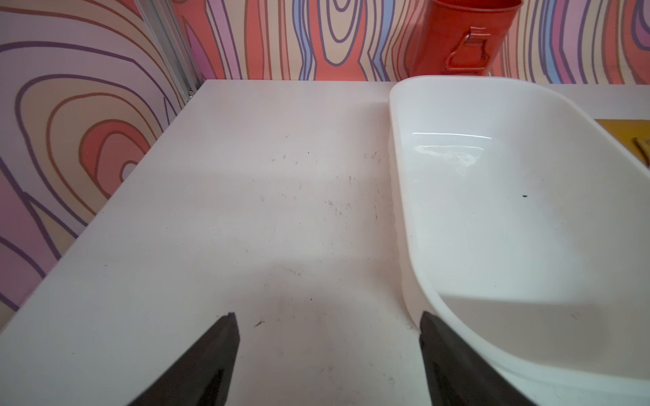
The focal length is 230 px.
[request] What's the approach distance from the fingertips to the box at pixel <493, 210> in inches?
[reply] 4.7 inches
[request] What's the sideways correction so the jaws line up with the box at pixel <493, 210> in inches?
[reply] right: 6.1 inches
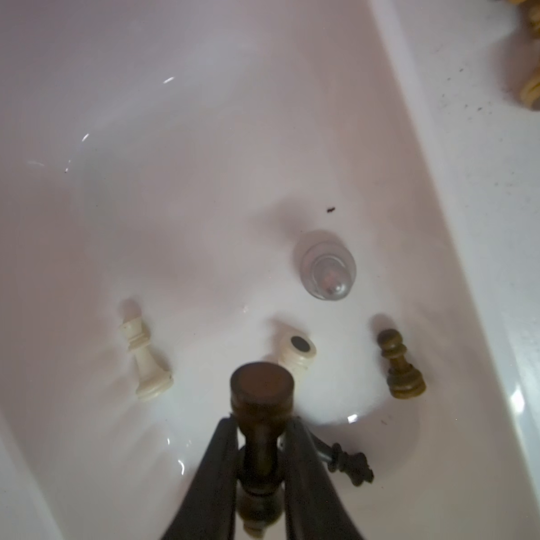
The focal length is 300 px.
[request] What's the approach distance from the fingertips to the olive pawn in inches?
[reply] 1.7 inches
[request] What's the sideways correction so the jaws line up with the olive pawn in inches?
[reply] right: 2.6 inches
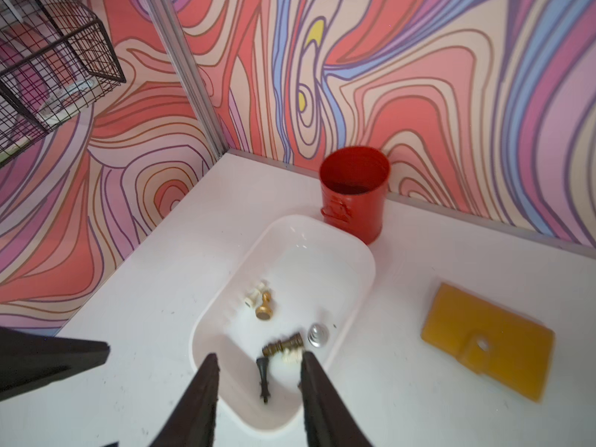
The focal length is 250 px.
[request] What's the approach distance from the fingertips to the yellow wallet at pixel <484, 345> in inches?
[reply] 5.1 inches
[request] What's the sideways correction so the jaws line up with the yellow wallet at pixel <484, 345> in inches?
[reply] right: 9.7 inches
